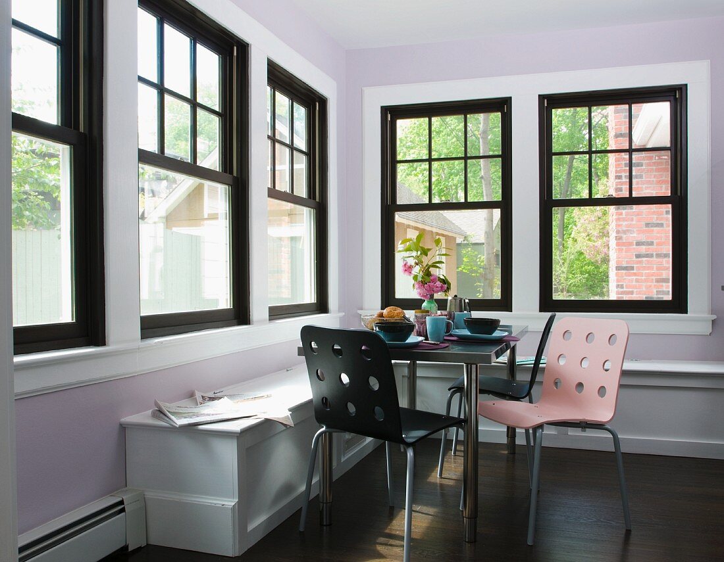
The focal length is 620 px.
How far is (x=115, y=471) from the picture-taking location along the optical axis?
2.58m

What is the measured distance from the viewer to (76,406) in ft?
7.77

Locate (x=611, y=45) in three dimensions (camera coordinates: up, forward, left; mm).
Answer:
(1746, 4578, -1846)

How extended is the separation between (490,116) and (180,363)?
126 inches

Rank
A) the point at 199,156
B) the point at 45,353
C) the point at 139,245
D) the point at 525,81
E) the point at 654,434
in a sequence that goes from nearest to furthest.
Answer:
the point at 45,353 → the point at 139,245 → the point at 199,156 → the point at 654,434 → the point at 525,81

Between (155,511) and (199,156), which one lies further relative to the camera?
(199,156)

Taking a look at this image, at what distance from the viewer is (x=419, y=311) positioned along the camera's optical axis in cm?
313

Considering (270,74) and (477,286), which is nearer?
(270,74)

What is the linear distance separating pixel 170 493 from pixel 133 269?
0.96 m

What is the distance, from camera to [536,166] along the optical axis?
470 centimetres

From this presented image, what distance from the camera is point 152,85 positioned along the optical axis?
9.58 ft

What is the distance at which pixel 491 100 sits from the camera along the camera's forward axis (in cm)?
484

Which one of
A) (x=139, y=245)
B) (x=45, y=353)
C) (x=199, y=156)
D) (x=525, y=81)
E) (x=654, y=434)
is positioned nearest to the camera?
(x=45, y=353)

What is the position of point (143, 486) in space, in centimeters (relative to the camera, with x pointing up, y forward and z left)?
(-87, 262, 92)

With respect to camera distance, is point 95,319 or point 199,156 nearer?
point 95,319

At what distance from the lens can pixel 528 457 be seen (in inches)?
130

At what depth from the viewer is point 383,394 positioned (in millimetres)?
2279

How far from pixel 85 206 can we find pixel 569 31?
377cm

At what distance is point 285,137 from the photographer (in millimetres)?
4289

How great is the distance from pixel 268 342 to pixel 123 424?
132 cm

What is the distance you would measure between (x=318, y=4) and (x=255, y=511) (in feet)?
10.8

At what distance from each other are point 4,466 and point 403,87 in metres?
4.46

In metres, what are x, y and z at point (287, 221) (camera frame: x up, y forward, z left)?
(0.41, 4.29, 0.51)
